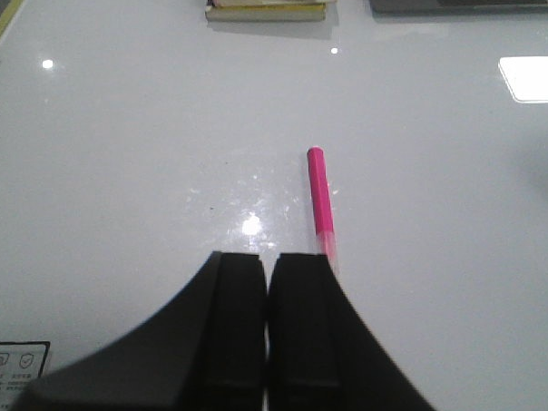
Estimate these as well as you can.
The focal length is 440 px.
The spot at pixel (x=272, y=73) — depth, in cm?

~50.5 cm

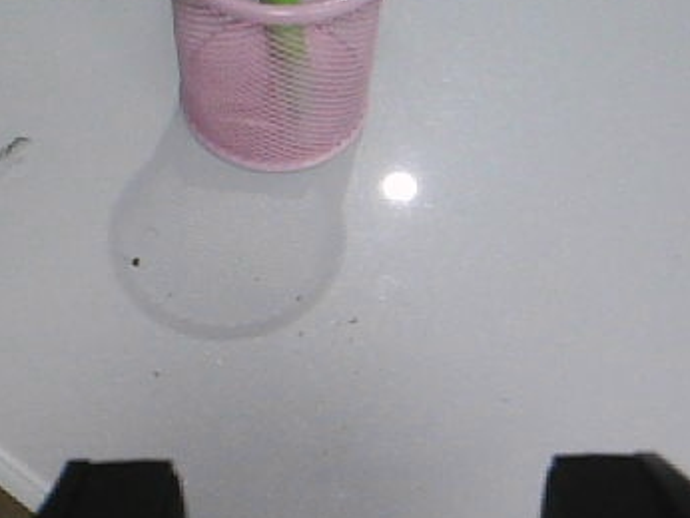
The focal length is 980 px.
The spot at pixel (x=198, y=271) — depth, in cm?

~38.4 cm

